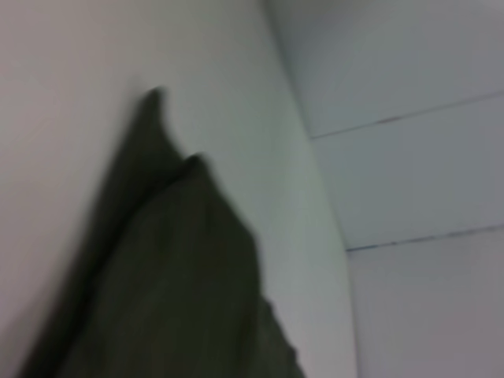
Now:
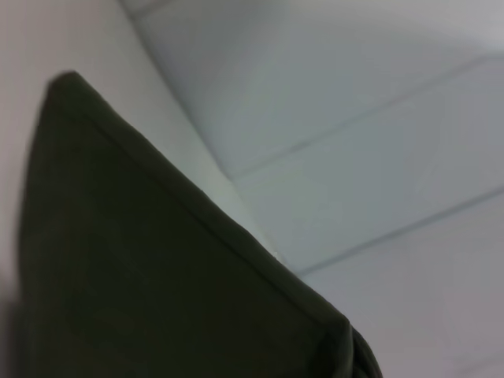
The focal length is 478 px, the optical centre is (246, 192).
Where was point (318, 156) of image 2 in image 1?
[411, 138]
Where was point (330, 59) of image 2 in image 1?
[454, 43]
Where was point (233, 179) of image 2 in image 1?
[321, 142]
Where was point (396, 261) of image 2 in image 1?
[458, 262]
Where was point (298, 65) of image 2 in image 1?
[421, 42]
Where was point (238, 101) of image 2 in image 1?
[349, 65]
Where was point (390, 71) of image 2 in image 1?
out of view
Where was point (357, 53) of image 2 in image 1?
[483, 43]
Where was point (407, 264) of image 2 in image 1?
[469, 267]
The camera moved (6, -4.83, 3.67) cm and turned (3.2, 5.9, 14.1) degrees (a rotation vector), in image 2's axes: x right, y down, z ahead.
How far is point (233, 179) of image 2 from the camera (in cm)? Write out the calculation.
Match in image 1: (321, 142)
Lens distortion: small
Without the rotation = (321, 142) rotated by (-3.2, -5.9, -14.1) degrees = (260, 158)
Shift in x = 260 - 233 = 27 px
Pixels from centre = 260 - 246 = 14 px
Depth = (focal length · move right - pixels from centre · move ahead) / shift = (478 · 6 - 14 · 3.67) / 27 = (2868 - 51.38) / 27 = 2816.62 / 27 = 104.3 cm
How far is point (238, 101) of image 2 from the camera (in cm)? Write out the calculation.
Match in image 1: (349, 65)
Lens distortion: small
Without the rotation = (349, 65) rotated by (-3.2, -5.9, -14.1) degrees = (268, 80)
Shift in x = 268 - 238 = 30 px
Pixels from centre = 268 - 246 = 22 px
Depth = (focal length · move right - pixels from centre · move ahead) / shift = (478 · 6 - 22 · 3.67) / 30 = (2868 - 80.74) / 30 = 2787.26 / 30 = 92.9 cm
